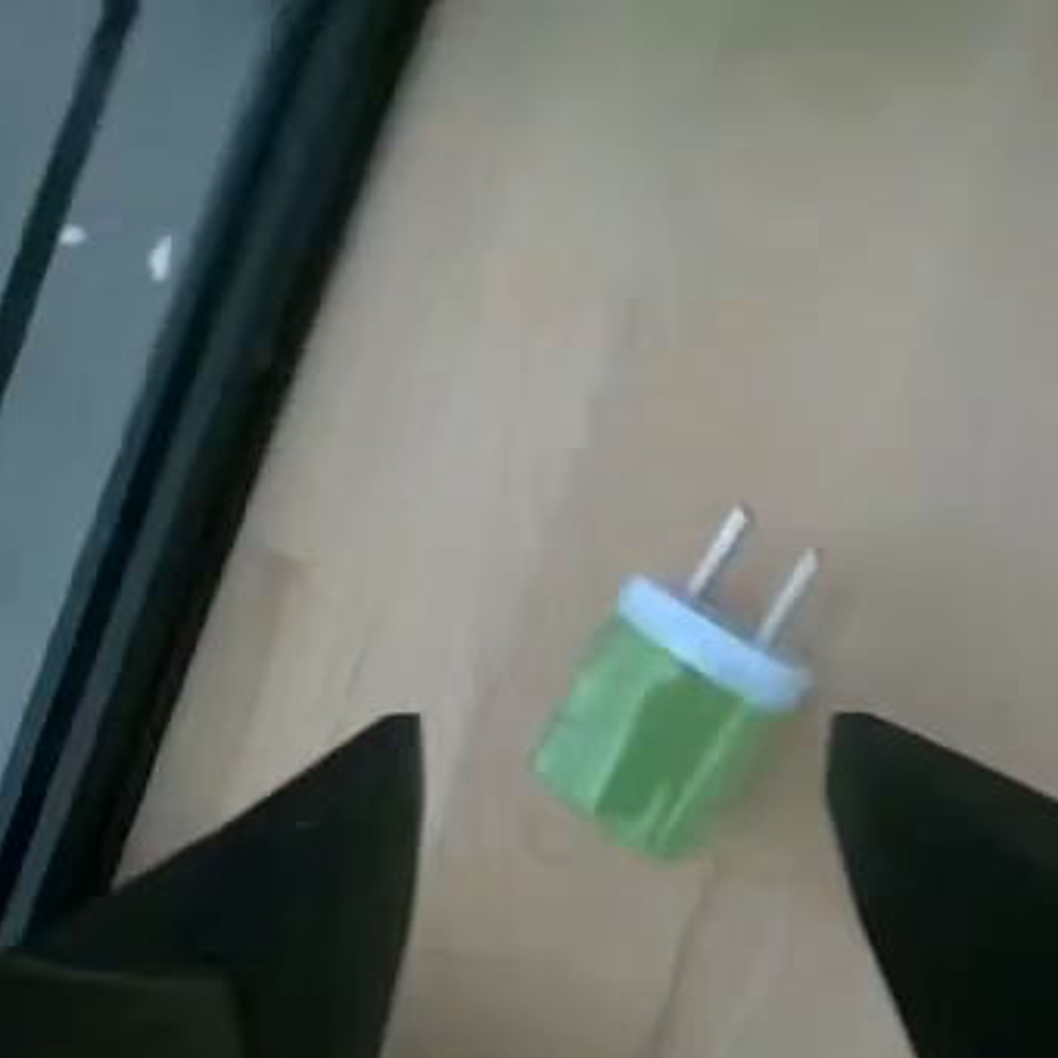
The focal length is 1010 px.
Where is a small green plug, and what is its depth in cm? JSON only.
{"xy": [661, 723], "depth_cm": 13.8}
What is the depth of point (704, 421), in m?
0.17
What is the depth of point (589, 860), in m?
0.17
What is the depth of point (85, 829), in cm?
19.9
